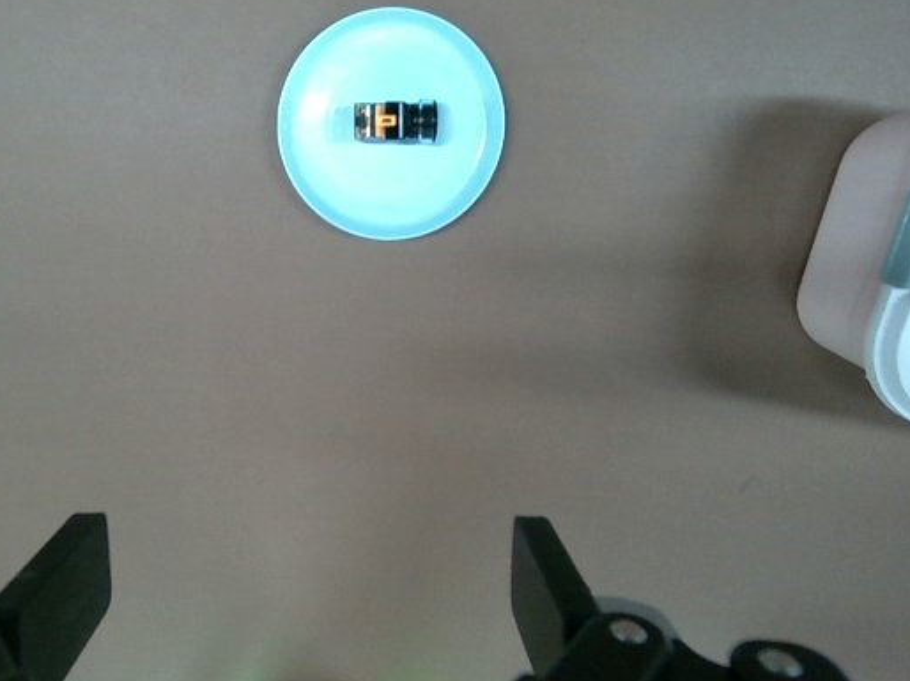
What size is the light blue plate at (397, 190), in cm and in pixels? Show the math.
True span ≈ 18.6 cm
Edges: (391, 7), (391, 239)
Span in pixels = 239 − 7 = 232 px
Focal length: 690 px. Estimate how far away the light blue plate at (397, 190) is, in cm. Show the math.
Depth = focal length × true span ÷ span in pixels = 690 × 18.6 ÷ 232 = 55.3 cm
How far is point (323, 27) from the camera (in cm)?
56.6
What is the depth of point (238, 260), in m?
0.606
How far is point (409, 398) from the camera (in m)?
0.622
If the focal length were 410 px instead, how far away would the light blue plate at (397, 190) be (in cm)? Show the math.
Depth = focal length × true span ÷ span in pixels = 410 × 18.6 ÷ 232 = 32.9 cm
